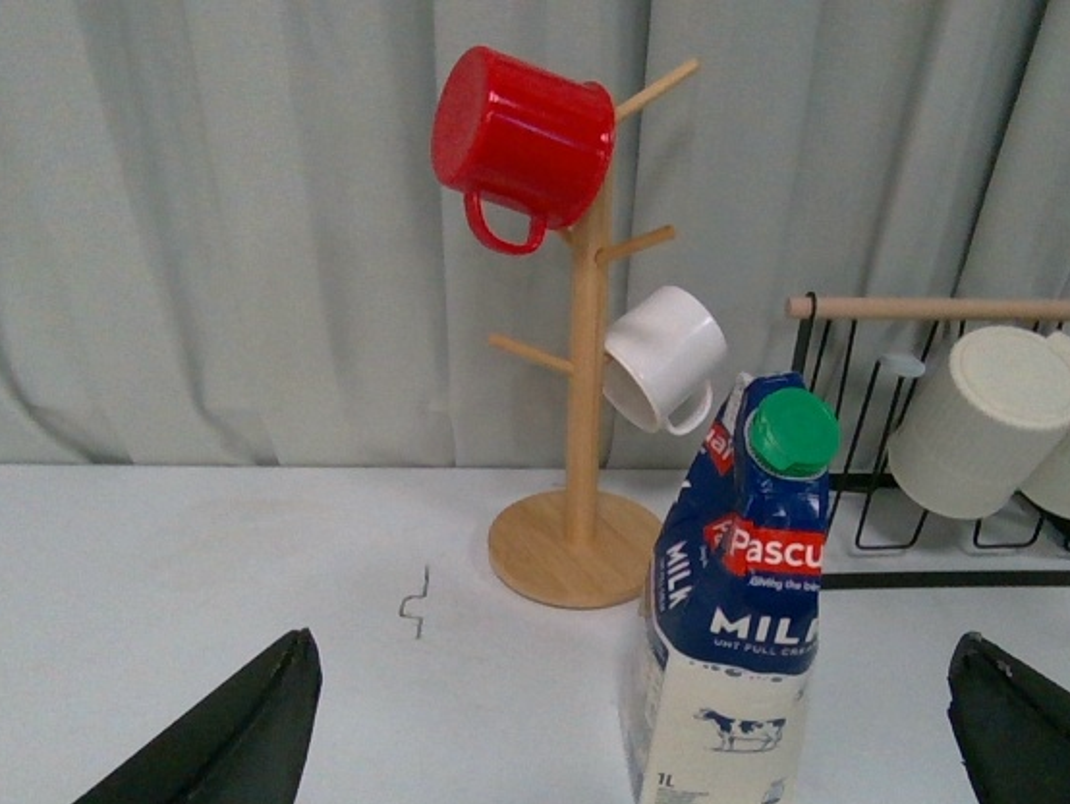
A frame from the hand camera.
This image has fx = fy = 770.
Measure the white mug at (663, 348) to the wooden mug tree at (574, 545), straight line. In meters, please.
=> Approx. 0.147 m.
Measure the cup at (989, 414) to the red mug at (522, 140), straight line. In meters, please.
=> Approx. 0.284 m.
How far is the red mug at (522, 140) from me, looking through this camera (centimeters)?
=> Approx. 35.6 cm.
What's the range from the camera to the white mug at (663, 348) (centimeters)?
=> Approx. 46.4 cm.
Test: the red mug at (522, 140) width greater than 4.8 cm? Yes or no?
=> Yes.
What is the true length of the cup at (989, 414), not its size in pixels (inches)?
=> Approx. 5.0 in.
